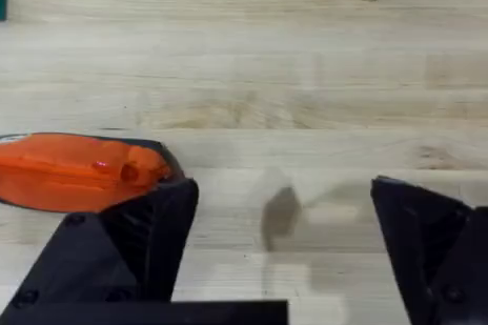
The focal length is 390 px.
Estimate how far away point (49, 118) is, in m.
0.46
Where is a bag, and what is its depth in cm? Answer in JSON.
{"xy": [57, 171], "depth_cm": 35.3}
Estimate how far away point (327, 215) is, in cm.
42.2
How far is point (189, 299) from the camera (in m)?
0.42
